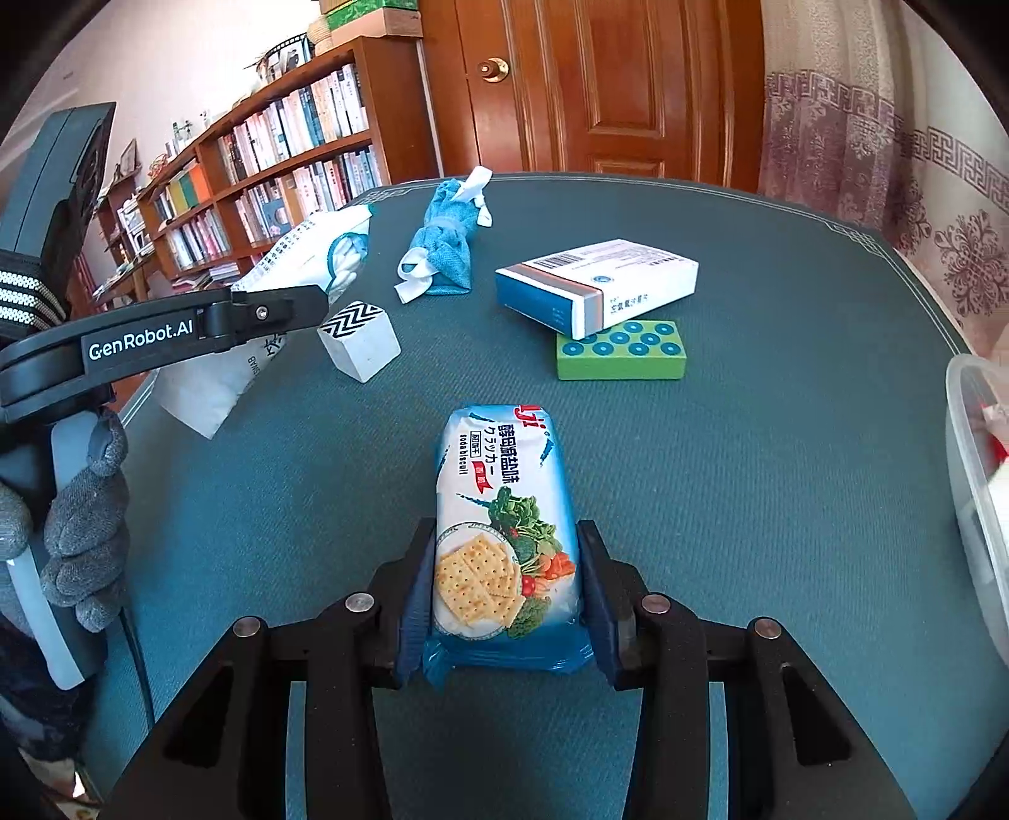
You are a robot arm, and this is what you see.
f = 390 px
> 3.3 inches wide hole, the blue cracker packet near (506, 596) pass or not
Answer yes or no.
yes
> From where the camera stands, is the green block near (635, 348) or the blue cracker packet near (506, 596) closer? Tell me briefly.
The blue cracker packet.
